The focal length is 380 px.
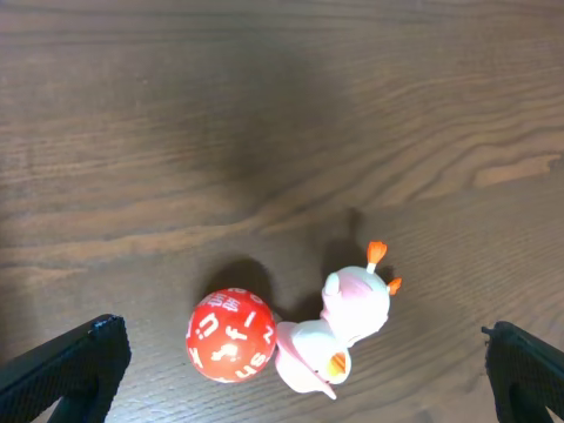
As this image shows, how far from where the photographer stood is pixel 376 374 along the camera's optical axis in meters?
0.32

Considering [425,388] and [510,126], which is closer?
[425,388]

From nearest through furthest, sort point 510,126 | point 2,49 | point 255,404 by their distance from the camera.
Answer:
point 255,404 < point 2,49 < point 510,126

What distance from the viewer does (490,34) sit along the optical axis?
1.398 ft

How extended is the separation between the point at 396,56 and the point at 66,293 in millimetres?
377

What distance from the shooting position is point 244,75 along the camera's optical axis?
14.20 inches

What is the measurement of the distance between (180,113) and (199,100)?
0.069 feet

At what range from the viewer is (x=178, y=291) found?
31.0cm

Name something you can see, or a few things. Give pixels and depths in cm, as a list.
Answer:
- red many-sided die [230,336]: 24.9 cm
- worktop [281,118]: 35.8 cm

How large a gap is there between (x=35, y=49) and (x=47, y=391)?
0.35 metres

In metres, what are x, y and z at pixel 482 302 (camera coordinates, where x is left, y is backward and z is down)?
(-0.192, -0.354, 0.087)

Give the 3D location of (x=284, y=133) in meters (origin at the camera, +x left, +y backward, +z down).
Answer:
(-0.003, -0.355, -0.073)

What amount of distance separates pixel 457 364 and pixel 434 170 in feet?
0.60

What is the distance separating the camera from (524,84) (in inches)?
16.53

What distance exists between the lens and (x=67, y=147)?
0.32 m

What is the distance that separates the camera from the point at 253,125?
1.154 feet

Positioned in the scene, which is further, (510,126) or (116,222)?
(510,126)

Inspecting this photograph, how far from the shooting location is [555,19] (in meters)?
0.45
